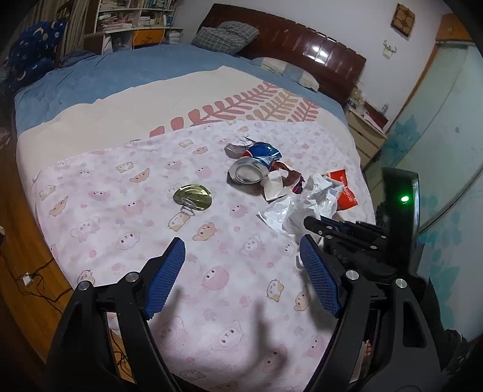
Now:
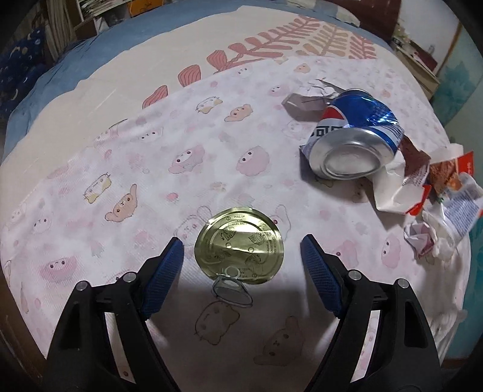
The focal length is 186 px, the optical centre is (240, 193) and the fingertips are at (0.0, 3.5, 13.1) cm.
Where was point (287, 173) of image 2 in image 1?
[219, 179]
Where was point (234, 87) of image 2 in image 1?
[200, 136]
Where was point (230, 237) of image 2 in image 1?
[189, 194]
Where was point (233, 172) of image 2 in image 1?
[193, 174]
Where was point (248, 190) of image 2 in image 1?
[199, 182]
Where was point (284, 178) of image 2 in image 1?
[217, 180]
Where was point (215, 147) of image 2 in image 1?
[187, 163]
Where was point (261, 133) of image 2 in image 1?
[210, 161]
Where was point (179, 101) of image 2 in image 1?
[170, 137]
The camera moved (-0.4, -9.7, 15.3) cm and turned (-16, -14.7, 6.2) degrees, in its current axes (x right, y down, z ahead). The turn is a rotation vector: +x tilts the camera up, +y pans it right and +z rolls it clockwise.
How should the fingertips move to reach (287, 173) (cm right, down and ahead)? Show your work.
In image 1: (219, 179)
Lens distortion: small
With the camera's turn undone = (219, 179) rotated by (16, 14.7, -6.2) degrees = (263, 124)
Disparity in y = 124 − 173 = -49 px
Pixels from centre = 124 − 193 = -69 px
Depth = (focal length × move down − pixels from centre × move ahead) ÷ disparity = (186 × (-9.7) − (-69) × 15.3) ÷ (-49) = (-1804.2 − (-1055.7)) ÷ (-49) = -748.5 ÷ (-49) = 15.3 cm
Right of the camera = (x − centre x) × depth ÷ focal length = (287 − 240) × 15.3 ÷ 186 = 3.9 cm
Down from the camera = (y − centre y) × depth ÷ focal length = (173 − 193) × 15.3 ÷ 186 = -1.6 cm
Offset = (right, down, depth) − fingertips = (3.9, -1.6, 15.3) − (0.0, 3.5, 13.1) = (3.9, -5.1, 2.2) cm
Is that point where the fingertips would close? no
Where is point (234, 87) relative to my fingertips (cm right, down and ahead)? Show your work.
In image 1: (200, 136)
Lens distortion: too large to triangulate
Depth ≈ 19.6 cm
Right of the camera ≈ -0.8 cm
Down from the camera ≈ -12.7 cm
Offset = (right, down, depth) − fingertips = (-0.8, -12.7, 19.6) − (0.0, 3.5, 13.1) = (-0.8, -16.2, 6.5) cm
Is that point where the fingertips would close? no
